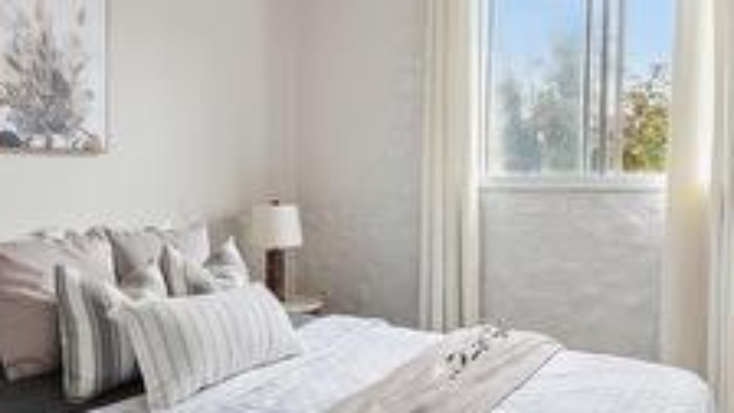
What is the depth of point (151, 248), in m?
2.580
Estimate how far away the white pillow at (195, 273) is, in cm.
246.5
